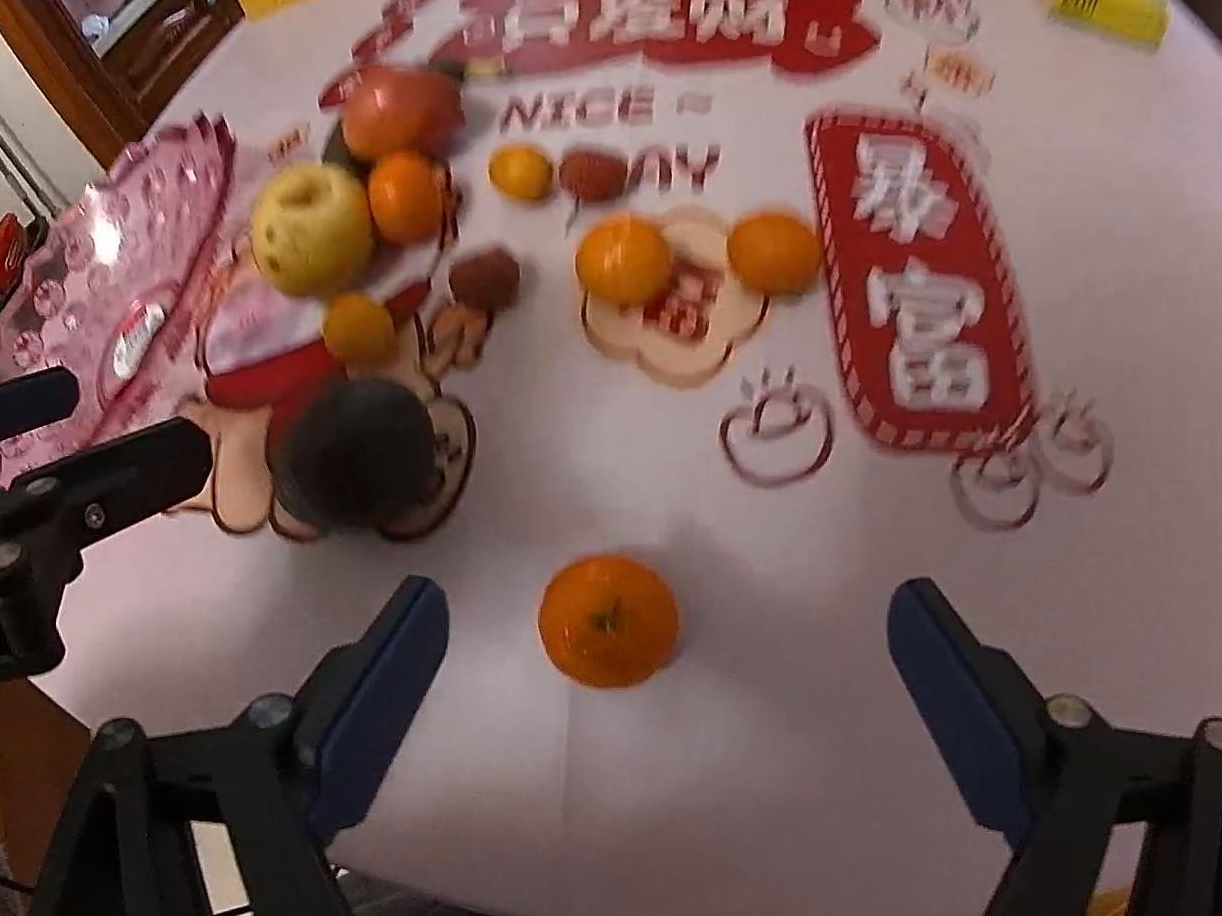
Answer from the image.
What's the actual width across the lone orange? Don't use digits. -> four centimetres
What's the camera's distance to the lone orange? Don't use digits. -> seventeen centimetres
